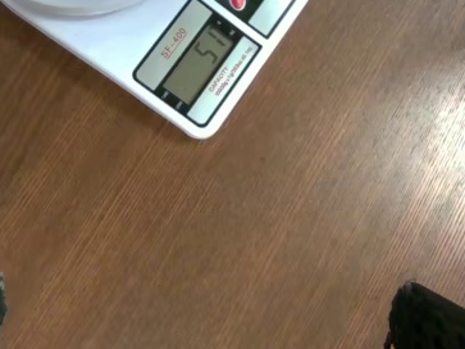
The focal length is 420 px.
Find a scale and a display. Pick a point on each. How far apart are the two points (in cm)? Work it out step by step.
Scale: at (173, 10), depth ≈ 26.3 cm
Display: at (187, 78), depth ≈ 26.1 cm
Gap in the image plane ≈ 4.5 cm
Depth gap = 26.3 − 26.1 = 0.2 cm
Straight-line distance = √(gap in the image plane² + depth gap²) = √(4.5² + 0.2²) = 4.5 cm
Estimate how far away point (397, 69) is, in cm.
29.1
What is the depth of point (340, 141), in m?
0.280
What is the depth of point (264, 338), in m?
0.257
